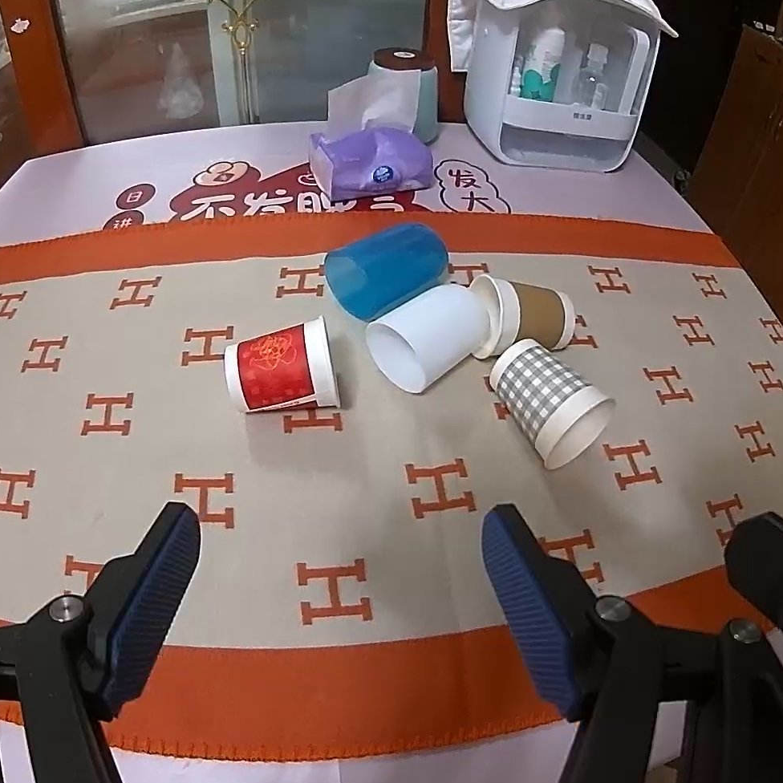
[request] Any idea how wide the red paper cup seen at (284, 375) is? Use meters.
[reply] about 0.08 meters
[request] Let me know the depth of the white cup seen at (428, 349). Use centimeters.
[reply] about 39 centimeters
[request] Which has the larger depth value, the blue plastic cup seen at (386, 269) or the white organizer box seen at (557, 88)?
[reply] the white organizer box
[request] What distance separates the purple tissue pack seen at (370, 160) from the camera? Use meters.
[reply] about 0.57 meters
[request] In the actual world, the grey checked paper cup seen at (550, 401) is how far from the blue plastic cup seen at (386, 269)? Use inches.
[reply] about 7 inches
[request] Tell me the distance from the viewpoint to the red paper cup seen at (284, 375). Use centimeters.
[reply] about 36 centimeters
